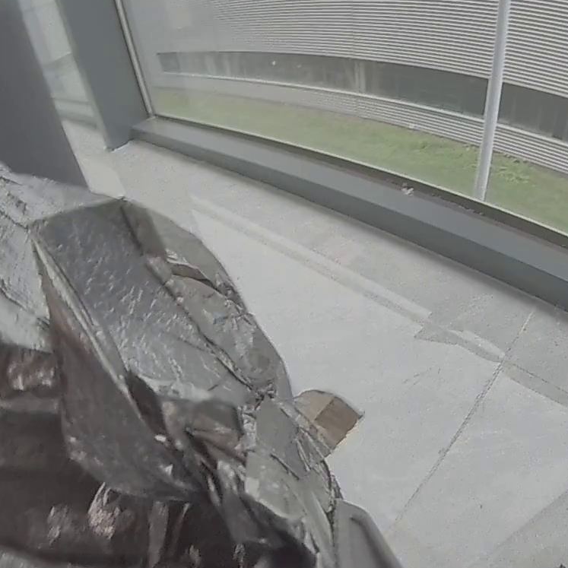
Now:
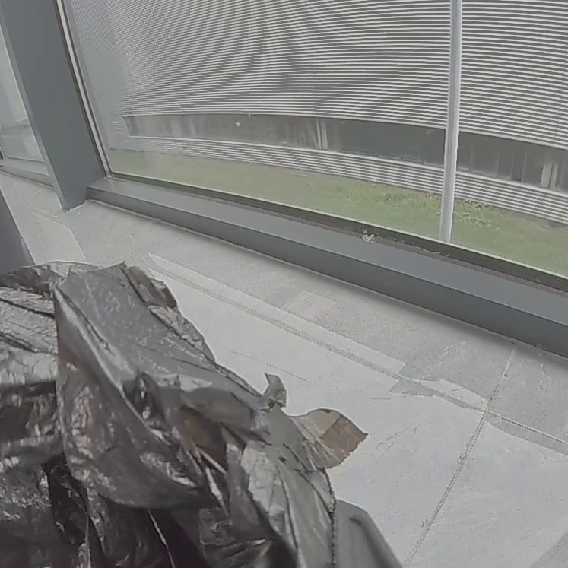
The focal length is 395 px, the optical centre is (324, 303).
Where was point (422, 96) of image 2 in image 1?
[467, 44]
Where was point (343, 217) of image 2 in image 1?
[381, 160]
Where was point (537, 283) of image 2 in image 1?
[566, 240]
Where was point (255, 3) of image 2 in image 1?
out of view
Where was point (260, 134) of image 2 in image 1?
[301, 74]
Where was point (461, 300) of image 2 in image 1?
[491, 251]
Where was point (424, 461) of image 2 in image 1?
[443, 398]
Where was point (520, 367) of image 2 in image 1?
[541, 320]
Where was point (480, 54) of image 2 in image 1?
[527, 10]
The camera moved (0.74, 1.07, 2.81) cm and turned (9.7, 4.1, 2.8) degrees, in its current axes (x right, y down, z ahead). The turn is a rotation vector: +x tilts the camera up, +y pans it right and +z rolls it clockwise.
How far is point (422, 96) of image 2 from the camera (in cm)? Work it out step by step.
Same point in image 1: (467, 44)
Lens distortion: too large to triangulate
Depth by eye ≈ 44.4 cm
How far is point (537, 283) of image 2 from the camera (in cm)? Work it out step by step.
Same point in image 1: (566, 240)
Lens distortion: too large to triangulate
Depth by eye ≈ 47.0 cm
